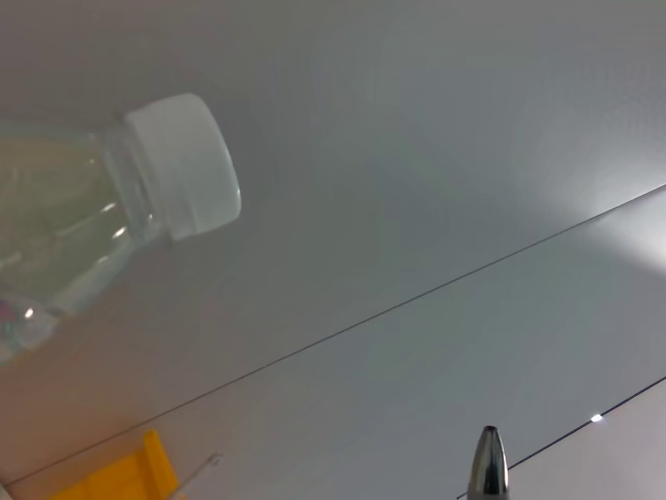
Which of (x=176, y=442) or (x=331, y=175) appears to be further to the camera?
(x=176, y=442)

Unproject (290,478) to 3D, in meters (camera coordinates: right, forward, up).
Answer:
(-0.038, 0.695, -0.247)

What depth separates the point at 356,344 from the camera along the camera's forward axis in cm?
62.8

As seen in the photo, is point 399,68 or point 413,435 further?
point 413,435

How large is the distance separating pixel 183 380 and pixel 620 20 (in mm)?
498

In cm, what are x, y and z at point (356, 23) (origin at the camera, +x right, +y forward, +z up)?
(2.1, 44.4, 16.0)

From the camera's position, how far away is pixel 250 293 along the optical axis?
1.730 ft

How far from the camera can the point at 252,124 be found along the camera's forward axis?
44.6cm

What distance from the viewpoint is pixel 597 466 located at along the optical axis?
923 mm

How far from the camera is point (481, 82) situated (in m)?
0.527

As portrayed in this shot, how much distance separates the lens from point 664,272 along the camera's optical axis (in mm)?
847

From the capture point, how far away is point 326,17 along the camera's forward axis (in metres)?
0.431

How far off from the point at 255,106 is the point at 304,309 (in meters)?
0.201

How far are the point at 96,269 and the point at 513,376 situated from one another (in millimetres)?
740

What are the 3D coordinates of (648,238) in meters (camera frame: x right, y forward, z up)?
(0.395, 0.784, 0.018)

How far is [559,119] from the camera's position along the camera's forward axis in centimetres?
59.8

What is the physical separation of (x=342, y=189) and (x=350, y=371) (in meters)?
0.217

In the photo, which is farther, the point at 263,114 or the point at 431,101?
the point at 431,101

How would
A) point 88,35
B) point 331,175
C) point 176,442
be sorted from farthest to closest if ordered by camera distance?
point 176,442
point 331,175
point 88,35

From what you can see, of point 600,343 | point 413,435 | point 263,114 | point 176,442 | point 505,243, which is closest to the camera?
point 263,114

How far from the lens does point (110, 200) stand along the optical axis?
13.8 cm

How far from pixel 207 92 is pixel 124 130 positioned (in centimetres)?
29.4

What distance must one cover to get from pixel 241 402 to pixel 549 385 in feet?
1.535
